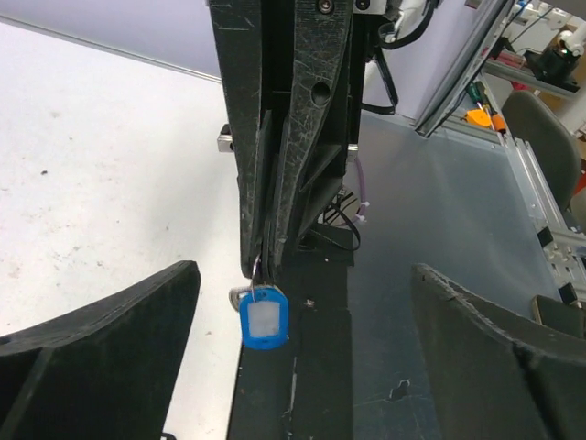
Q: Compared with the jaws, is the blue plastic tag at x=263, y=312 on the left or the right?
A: left
